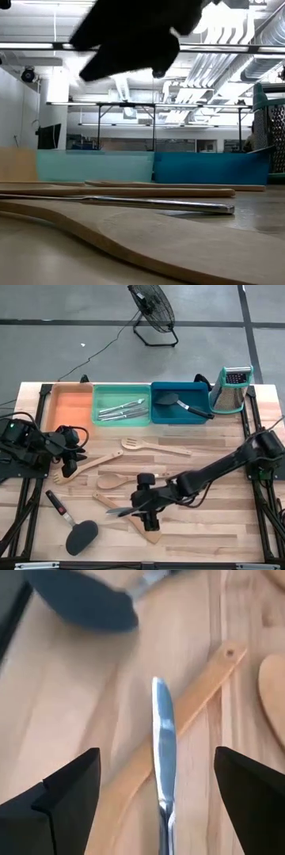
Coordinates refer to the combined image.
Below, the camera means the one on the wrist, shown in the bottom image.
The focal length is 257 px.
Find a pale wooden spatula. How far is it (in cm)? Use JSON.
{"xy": [141, 767], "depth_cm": 21.1}
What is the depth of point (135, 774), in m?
0.21
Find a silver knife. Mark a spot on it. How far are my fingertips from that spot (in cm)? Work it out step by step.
Where the fingertips would meet: pixel (162, 756), depth ≈ 10.9 cm
Silver knife: pixel (162, 740), depth ≈ 21.2 cm
Ahead = object depth − fingertip depth = 21.2 − 10.9 = 10.3 cm
Right of the fingertips ≈ 1.0 cm
Down from the fingertips ≈ 0.4 cm
Total distance = √(ahead² + right² + down²) = √(10.3² + 1.0² + 0.4²) = 10.4 cm
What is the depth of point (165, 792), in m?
0.20
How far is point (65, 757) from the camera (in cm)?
22.2
